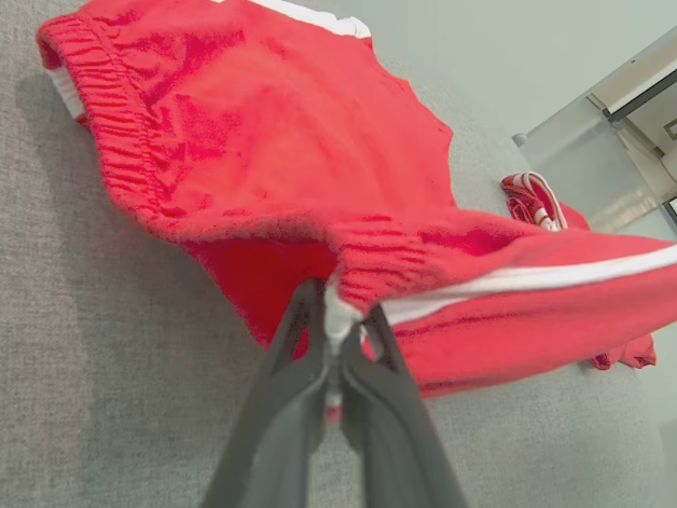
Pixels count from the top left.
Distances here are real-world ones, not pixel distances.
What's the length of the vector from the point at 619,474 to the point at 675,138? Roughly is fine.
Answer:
about 451 centimetres
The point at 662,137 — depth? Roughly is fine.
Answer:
about 411 centimetres
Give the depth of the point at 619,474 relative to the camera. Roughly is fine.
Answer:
about 40 centimetres
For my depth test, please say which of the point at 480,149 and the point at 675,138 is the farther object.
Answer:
the point at 675,138
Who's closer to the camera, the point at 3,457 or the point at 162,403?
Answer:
the point at 3,457
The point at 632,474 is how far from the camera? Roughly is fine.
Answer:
about 42 centimetres
